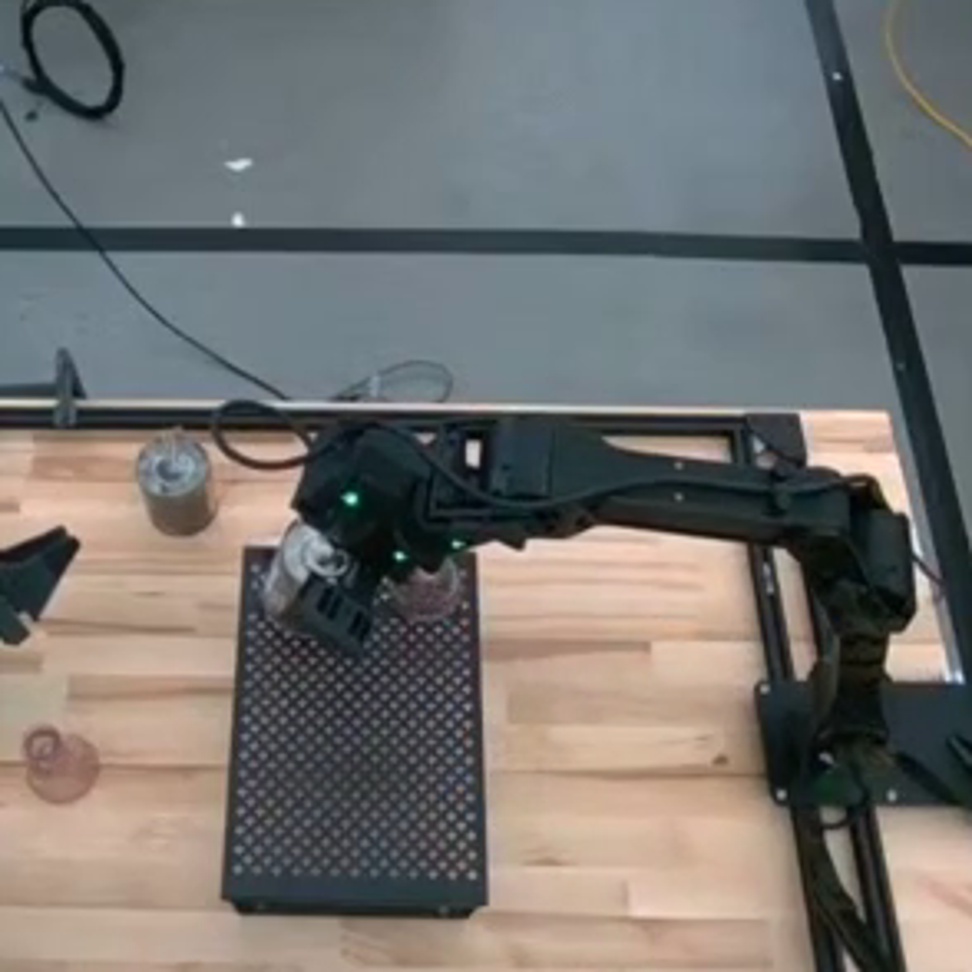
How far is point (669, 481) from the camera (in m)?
0.657
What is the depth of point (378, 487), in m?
0.674
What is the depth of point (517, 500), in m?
0.649
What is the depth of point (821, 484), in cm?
65.6
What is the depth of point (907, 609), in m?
0.691
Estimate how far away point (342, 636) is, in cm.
76.4
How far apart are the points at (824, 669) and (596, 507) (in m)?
0.395
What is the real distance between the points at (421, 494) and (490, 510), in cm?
5.3
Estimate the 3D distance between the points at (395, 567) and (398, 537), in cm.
4.0
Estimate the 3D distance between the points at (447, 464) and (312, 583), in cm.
14.8
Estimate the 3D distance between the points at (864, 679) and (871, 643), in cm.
7.4
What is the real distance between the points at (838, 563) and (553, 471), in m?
0.194
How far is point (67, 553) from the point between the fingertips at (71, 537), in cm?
3.8
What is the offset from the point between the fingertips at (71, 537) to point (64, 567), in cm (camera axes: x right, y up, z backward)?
0.3, -2.6, 3.6
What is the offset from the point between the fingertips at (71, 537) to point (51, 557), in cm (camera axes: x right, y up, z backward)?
-0.6, -1.8, 4.3
